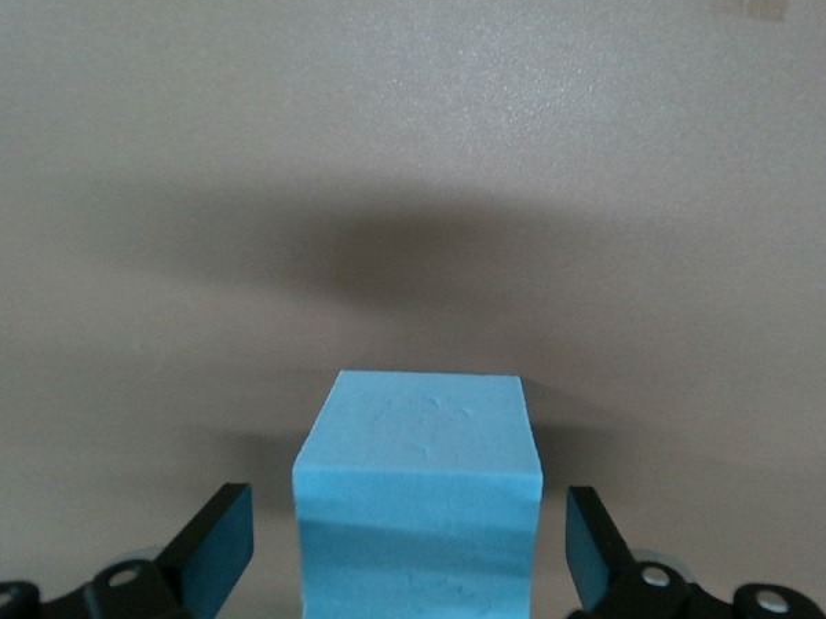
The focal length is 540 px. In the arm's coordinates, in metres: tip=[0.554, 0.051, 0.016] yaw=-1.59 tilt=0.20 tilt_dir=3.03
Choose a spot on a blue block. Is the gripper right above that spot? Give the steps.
Blue block: at (420, 511)
Going straight down, the gripper lands at: (411, 496)
Error right in the image ≈ 0.006 m
Error up in the image ≈ 0.019 m, ignoring height (the point only appears below the landing spot because of the viewpoint)
Image right, in the arm's axes = (cos(yaw), sin(yaw)) = (cos(-1.59), sin(-1.59)) = (-0.019, -1.000)
Image up, in the arm's axes = (-sin(yaw), cos(yaw)) = (1.000, -0.019)
Move = error right × image right + error up × image up = 0.006 × (-0.019, -1.000) + 0.019 × (1.000, -0.019) = (0.019, -0.006) m
Target = tip + move = (0.554, 0.051) + (0.019, -0.006) = (0.573, 0.045) m
Distance to move = √(0.019² + (-0.006)²) = 0.01992 m
Lined up (within 0.02 m)? 0.01992 < 0.02, so yes
